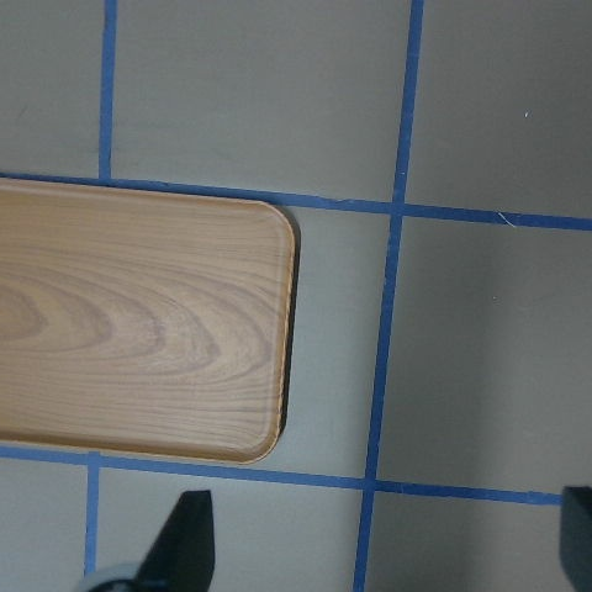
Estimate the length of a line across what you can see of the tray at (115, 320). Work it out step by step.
True size: about 22.4 cm
Edge pixels: (98, 448), (121, 190)
Apparent size = sqrt((121 - 98)^2 + (448 - 190)^2) = 259 px
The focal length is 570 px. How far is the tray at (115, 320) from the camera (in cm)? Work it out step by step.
Depth = focal length * true size / apparent size = 570 * 22.4 / 259 = 49.3 cm
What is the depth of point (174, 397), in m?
0.49
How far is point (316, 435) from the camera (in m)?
0.50
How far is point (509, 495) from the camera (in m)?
0.50
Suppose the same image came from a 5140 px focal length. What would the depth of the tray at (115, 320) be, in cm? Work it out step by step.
Depth = focal length * true size / apparent size = 5140 * 22.4 / 259 = 444.5 cm
